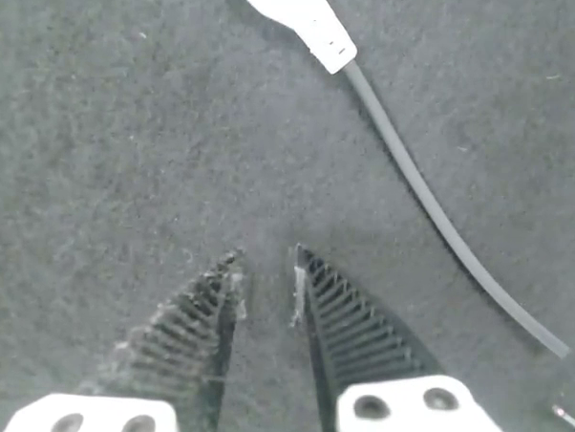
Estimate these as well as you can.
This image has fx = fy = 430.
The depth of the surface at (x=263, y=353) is 0.156m.
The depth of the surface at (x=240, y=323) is 0.151m.
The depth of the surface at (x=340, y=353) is 0.090m.
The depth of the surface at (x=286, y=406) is 0.163m.
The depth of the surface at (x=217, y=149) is 0.134m.
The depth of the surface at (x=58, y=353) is 0.146m.
